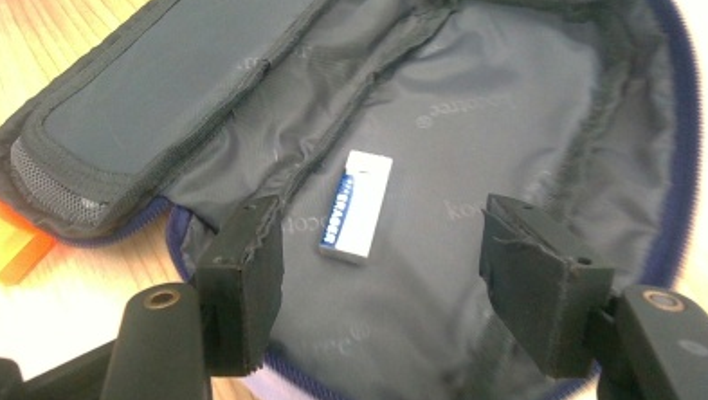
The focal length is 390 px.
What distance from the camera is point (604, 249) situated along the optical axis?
0.132 metres

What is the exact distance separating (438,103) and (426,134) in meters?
0.018

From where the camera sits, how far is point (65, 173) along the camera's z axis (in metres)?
0.150

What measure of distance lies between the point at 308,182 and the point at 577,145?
0.109 m

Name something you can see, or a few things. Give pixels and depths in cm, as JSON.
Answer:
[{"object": "small white eraser", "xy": [355, 204], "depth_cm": 14.9}]

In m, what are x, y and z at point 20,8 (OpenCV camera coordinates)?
(-0.198, -0.114, 0.229)

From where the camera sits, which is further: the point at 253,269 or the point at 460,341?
the point at 460,341

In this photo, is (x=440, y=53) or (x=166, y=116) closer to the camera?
(x=166, y=116)

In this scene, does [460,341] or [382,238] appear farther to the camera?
[382,238]

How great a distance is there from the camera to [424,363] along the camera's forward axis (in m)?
0.126

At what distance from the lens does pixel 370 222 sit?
14.6cm

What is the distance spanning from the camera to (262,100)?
0.162 m

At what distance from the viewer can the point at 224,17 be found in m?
0.182

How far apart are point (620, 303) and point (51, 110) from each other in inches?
8.63

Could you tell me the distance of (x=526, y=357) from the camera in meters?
0.119

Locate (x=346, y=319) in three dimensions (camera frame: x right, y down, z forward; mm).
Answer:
(-3, 42, 137)

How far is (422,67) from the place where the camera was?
0.622 ft

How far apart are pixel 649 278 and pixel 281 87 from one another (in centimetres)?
14.8
